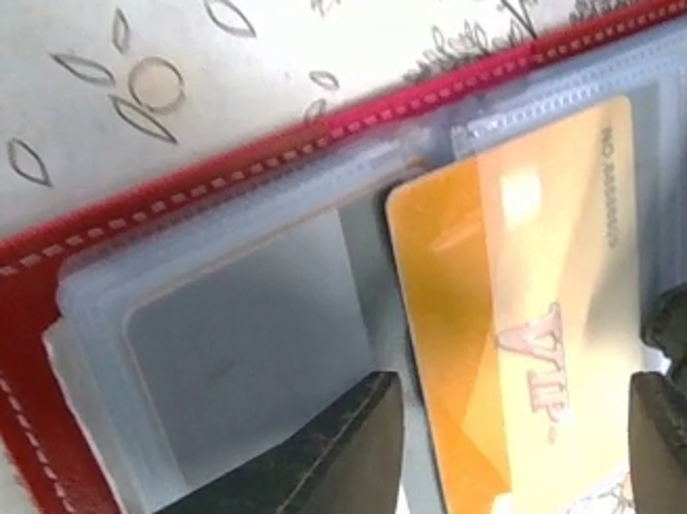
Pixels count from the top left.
Q: Along the viewing direction, how far away is the point at x=591, y=487?
[a] 20cm
[b] 13cm
A: a
Q: What's the camera's distance to the point at x=143, y=194?
[a] 8cm
[b] 21cm
[c] 5cm
[d] 13cm
A: d
Q: Roughly how far is the point at x=198, y=5 from the point at x=314, y=343 in the actual scene?
[a] 18cm
[b] 3cm
[c] 10cm
[d] 5cm
A: d
Q: Say the depth of the point at x=198, y=5.
[a] 13cm
[b] 9cm
A: a
